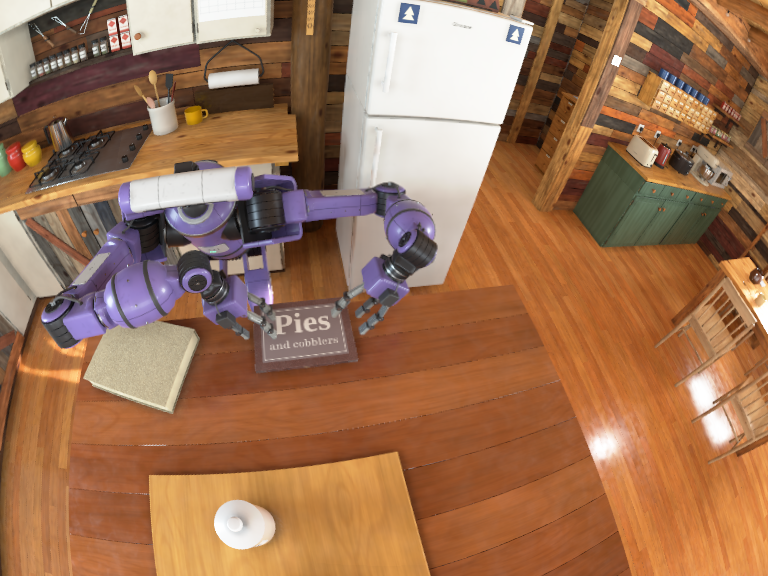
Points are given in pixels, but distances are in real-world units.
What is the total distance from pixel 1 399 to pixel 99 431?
5.411 ft

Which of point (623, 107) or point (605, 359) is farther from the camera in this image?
point (623, 107)

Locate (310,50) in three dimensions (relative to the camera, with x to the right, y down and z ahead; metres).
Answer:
(-0.375, -1.211, 1.496)

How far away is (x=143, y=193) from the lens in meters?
0.657

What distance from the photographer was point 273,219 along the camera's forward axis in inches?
34.21

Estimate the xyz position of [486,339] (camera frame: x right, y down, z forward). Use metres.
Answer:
(0.294, 0.148, 0.979)

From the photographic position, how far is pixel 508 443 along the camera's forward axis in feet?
2.582

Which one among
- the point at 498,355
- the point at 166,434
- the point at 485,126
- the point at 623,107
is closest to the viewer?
the point at 166,434

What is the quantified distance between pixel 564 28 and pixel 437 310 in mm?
3898

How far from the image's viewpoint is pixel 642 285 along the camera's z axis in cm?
267.4

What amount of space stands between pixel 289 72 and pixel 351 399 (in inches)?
71.12

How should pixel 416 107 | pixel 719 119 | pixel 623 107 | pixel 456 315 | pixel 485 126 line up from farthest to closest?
pixel 719 119, pixel 623 107, pixel 485 126, pixel 416 107, pixel 456 315

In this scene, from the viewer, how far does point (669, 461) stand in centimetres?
162.9

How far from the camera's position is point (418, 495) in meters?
0.690

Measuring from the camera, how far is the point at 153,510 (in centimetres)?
54.6

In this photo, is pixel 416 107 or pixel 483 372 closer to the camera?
pixel 483 372

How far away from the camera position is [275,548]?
1.828 ft

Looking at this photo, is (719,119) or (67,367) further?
(719,119)

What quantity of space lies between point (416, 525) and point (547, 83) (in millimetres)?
4416

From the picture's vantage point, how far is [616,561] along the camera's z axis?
577 mm

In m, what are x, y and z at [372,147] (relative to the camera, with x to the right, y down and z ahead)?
(-0.048, -0.583, 1.388)

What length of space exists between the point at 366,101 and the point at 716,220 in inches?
187.43

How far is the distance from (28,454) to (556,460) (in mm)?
2587
